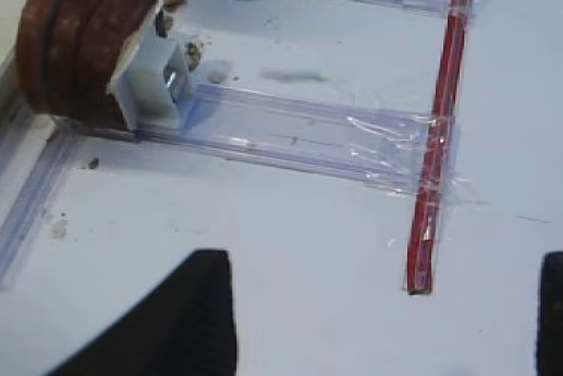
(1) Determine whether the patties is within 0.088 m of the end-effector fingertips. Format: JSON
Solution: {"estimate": false}
